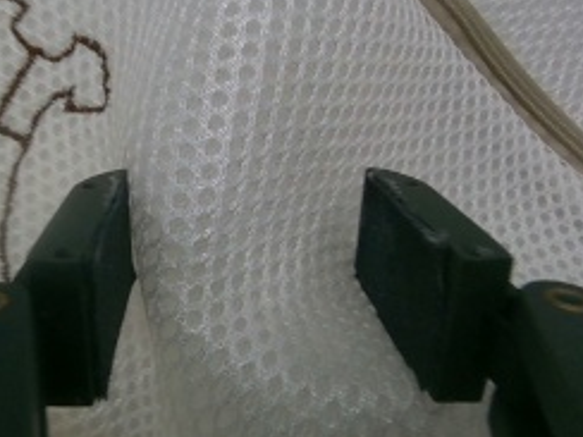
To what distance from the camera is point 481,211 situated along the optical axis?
15.6cm

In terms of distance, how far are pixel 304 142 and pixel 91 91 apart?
0.072 m

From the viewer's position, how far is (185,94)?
111mm

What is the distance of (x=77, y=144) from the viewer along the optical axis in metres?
0.144

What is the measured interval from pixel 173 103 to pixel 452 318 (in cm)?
7.0

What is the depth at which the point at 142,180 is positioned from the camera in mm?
106

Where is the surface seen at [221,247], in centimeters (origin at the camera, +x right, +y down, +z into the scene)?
(-1.5, 0.6, 10.6)

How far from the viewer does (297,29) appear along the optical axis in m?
0.114

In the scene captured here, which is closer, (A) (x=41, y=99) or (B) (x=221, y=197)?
(B) (x=221, y=197)

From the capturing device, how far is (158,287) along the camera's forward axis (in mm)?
99

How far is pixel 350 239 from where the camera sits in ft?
0.419

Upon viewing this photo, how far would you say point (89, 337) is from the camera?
7.0 cm

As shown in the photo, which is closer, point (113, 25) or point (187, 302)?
point (187, 302)

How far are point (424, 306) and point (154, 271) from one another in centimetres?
4.9

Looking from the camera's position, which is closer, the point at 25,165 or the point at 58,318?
the point at 58,318

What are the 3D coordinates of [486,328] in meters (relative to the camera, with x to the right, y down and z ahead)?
(0.027, 0.016, 0.079)
